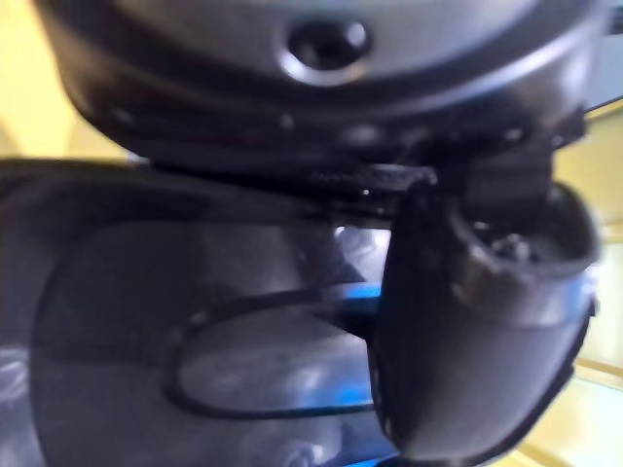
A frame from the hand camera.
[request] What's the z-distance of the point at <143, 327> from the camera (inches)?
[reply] Approx. 4.0 inches
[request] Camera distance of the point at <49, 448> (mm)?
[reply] Approx. 104 millimeters
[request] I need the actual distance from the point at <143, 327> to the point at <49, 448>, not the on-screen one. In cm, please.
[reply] Approx. 5.9 centimeters
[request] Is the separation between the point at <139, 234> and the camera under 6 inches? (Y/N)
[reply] Y
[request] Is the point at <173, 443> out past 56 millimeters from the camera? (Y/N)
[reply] Y
